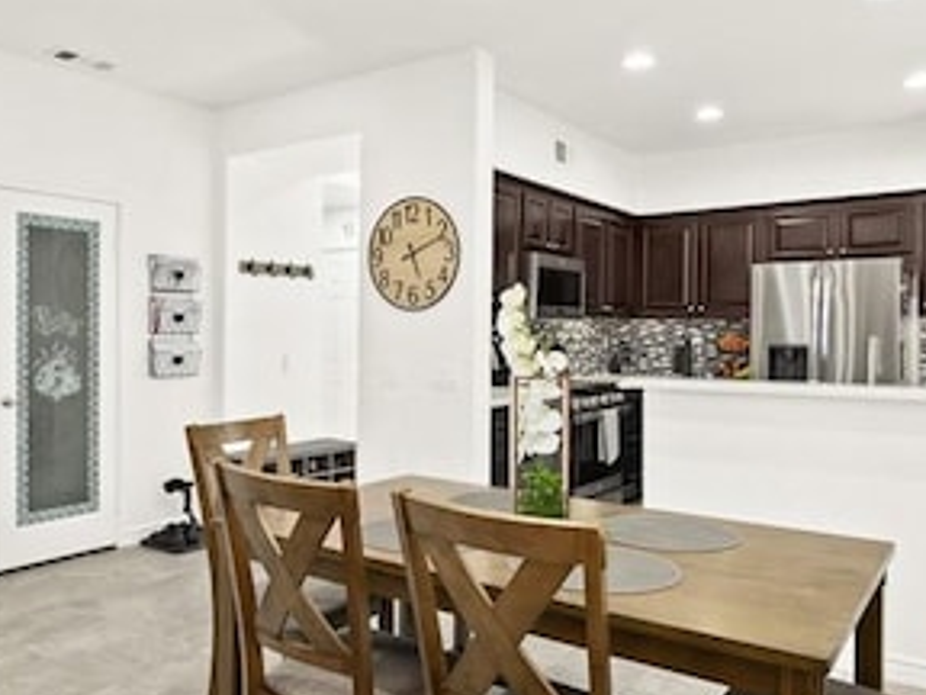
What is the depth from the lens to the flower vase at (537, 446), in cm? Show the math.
Edge pixels: (541, 373), (540, 516)
Physical span parallel to the image plane ≈ 37.8 cm
Apparent span = sqrt((541 - 540)^2 + (516 - 373)^2) = 143 px
Focal length ≈ 850 px
Depth = focal length * physical span / apparent span = 850 * 37.8 / 143 = 224.7 cm
